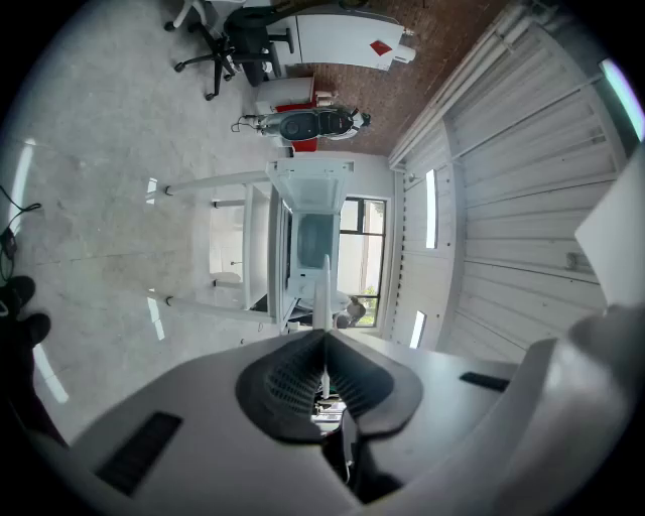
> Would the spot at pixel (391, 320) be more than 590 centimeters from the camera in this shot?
No.
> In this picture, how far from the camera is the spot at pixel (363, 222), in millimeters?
3424 millimeters.
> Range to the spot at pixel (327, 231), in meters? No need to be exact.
0.68 meters.
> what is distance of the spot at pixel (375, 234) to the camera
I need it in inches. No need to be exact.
136 inches.
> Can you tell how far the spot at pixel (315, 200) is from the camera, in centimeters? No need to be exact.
53 centimeters.
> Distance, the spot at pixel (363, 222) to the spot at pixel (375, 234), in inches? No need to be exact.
16 inches.
